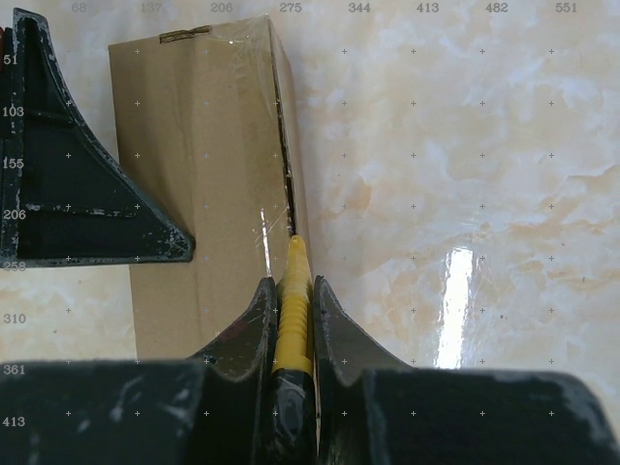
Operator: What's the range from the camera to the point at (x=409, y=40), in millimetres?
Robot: 235
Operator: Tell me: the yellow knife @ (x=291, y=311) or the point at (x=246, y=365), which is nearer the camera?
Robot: point at (x=246, y=365)
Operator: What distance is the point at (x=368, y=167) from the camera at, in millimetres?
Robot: 239
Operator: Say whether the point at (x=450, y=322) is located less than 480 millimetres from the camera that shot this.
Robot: Yes.
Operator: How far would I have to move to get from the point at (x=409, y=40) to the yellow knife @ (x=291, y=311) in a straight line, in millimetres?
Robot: 200
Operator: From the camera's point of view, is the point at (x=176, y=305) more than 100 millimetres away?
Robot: Yes.
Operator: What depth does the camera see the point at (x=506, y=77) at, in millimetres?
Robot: 228
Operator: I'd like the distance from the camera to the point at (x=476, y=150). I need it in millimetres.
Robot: 230
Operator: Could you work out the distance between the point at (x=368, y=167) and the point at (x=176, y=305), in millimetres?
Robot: 140
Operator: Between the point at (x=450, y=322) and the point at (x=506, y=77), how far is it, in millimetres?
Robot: 153
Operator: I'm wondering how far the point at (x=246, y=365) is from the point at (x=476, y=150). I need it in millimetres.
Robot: 209
